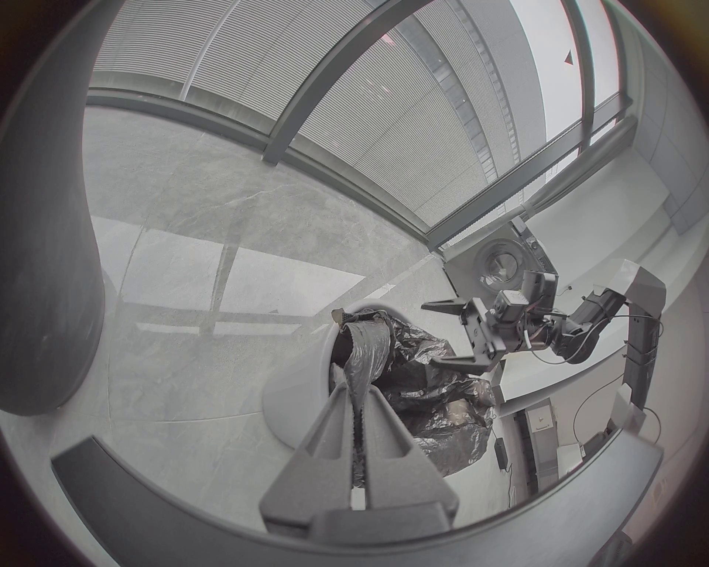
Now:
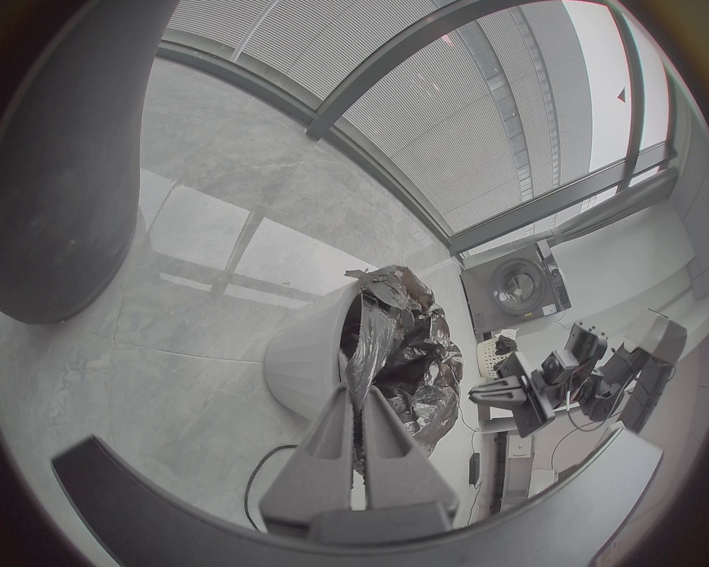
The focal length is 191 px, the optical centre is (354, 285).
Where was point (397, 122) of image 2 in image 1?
[352, 132]
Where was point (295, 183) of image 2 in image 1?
[259, 214]
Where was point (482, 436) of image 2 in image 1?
[501, 420]
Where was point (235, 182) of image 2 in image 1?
[196, 227]
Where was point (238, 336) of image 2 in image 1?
[231, 391]
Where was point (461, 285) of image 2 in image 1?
[446, 278]
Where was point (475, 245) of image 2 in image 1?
[452, 236]
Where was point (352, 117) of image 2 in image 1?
[307, 134]
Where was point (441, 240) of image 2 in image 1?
[418, 238]
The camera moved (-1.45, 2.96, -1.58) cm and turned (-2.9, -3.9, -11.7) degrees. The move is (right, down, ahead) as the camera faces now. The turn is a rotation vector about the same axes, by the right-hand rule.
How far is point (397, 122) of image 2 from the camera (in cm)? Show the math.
Same point in image 1: (352, 132)
Lens distortion: too large to triangulate
Depth ~ 71.4 cm
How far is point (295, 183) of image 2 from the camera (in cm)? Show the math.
Same point in image 1: (259, 214)
Lens distortion: too large to triangulate
Depth ~ 51.7 cm
